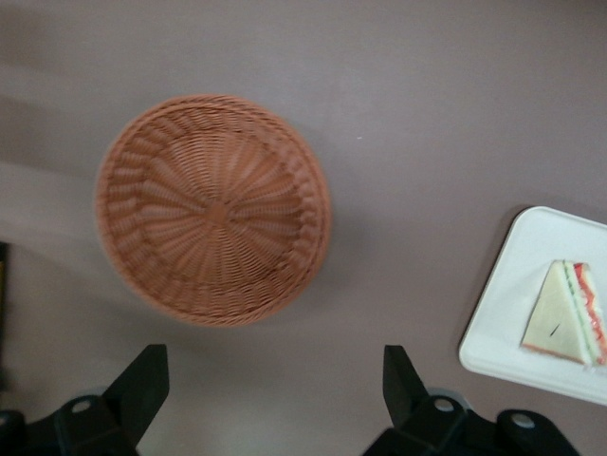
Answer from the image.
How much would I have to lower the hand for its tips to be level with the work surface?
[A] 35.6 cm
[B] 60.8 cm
A
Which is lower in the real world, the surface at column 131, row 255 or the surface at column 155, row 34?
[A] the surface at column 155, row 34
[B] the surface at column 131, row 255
A
